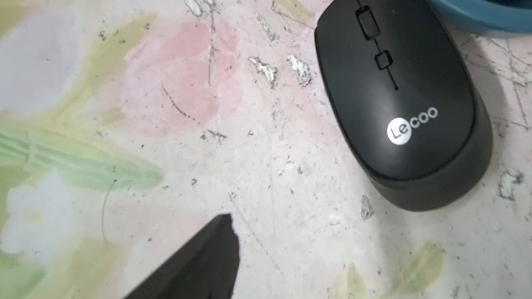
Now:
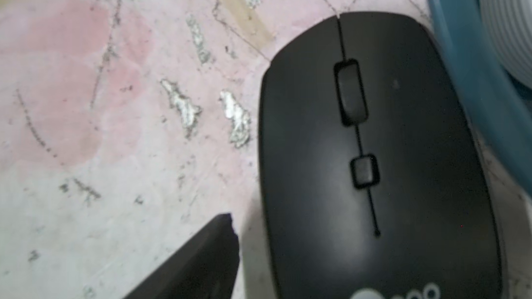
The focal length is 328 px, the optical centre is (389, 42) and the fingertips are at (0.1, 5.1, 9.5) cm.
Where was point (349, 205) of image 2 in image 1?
[377, 78]
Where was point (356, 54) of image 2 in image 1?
[367, 2]
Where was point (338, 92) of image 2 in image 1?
[360, 25]
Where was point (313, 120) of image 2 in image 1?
[348, 42]
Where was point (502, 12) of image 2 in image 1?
out of view
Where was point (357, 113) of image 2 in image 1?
[373, 32]
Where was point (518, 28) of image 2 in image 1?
out of view
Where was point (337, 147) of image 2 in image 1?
[365, 51]
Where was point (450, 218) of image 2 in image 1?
[436, 71]
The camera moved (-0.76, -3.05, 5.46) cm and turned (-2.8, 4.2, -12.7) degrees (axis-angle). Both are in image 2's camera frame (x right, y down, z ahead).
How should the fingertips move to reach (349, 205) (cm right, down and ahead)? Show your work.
In image 1: (377, 78)
Lens distortion: small
Corrected for the turn = (377, 78) rotated by (2.8, -4.2, 12.7) degrees = (347, 56)
Shift in y = 56 - 205 = -149 px
Pixels from centre = 56 - 42 = 14 px
Depth = (focal length * move down - pixels from centre * move ahead) / shift = (328 * (-3.05) - 14 * 5.46) / (-149) = (-1000.4 - 76.44) / (-149) = -1076.84 / (-149) = 7.2 cm
Right of the camera ~ -0.9 cm
Down from the camera ~ 3.4 cm
From the fingertips = (right, down, depth) - fingertips = (-0.9, 3.4, 7.2) - (0.1, 5.1, 9.5) = (-1.0, -1.7, -2.3) cm
Between the fingers? no
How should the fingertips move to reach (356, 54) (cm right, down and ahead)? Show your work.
In image 1: (367, 2)
Lens distortion: small
Corrected for the turn = (367, 2) rotated by (2.8, -4.2, 12.7) degrees = (354, -21)
Shift in y = -21 - 54 = -75 px
Pixels from centre = -21 - 42 = -63 px
Depth = (focal length * move down - pixels from centre * move ahead) / shift = (328 * (-3.05) - (-63) * 5.46) / (-75) = (-1000.4 - (-343.98)) / (-75) = -656.42 / (-75) = 8.8 cm
Right of the camera = (x - centre x) * depth / focal length = (356 - 389) * 8.8 / 328 = -0.9 cm
Down from the camera = (y - centre y) * depth / focal length = (54 - 42) * 8.8 / 328 = 0.3 cm
From the fingertips = (right, down, depth) - fingertips = (-0.9, 0.3, 8.8) - (0.1, 5.1, 9.5) = (-1.0, -4.8, -0.7) cm
Between the fingers? no
